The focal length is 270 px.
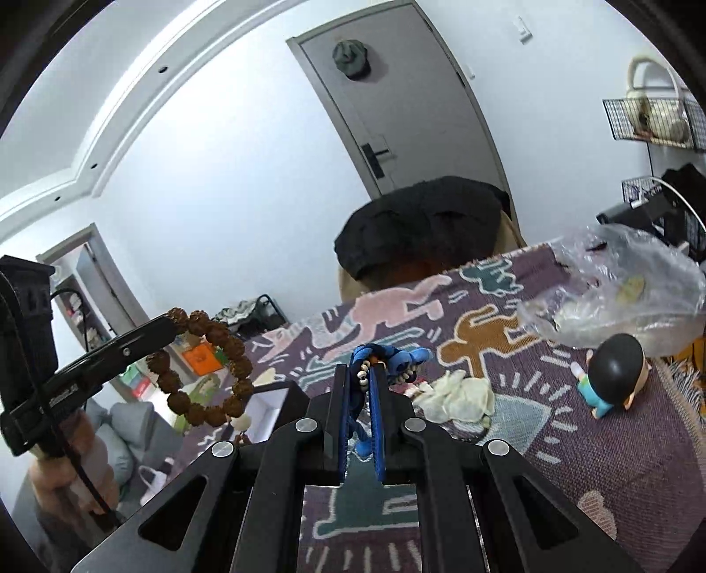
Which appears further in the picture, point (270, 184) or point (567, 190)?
point (270, 184)

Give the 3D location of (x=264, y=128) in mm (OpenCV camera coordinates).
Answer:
(-606, -1139, 1422)

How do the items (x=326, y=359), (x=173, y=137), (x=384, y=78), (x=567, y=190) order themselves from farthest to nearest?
(x=173, y=137) > (x=384, y=78) > (x=567, y=190) > (x=326, y=359)

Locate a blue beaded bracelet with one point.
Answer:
[388,359]

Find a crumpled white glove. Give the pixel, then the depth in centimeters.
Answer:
(459,396), 28.4 centimeters

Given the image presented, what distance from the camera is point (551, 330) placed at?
253 millimetres

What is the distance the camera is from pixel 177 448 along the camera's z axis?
1.25 meters

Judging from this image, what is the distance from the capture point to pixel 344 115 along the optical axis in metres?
1.35

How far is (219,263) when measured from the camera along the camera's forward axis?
1958 mm

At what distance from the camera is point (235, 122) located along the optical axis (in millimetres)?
1396

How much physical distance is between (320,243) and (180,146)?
1.37m

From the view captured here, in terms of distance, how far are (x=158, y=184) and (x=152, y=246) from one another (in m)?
0.60

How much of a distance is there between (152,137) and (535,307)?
2563 millimetres

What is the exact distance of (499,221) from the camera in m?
0.58

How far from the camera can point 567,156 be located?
678 millimetres

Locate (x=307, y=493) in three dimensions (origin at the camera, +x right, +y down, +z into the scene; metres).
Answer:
(-0.060, 0.228, 0.265)

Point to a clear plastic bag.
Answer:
[618, 287]

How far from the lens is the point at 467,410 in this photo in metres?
0.27

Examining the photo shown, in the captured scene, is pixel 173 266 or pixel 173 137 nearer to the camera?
pixel 173 137

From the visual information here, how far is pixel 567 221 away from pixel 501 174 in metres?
0.68
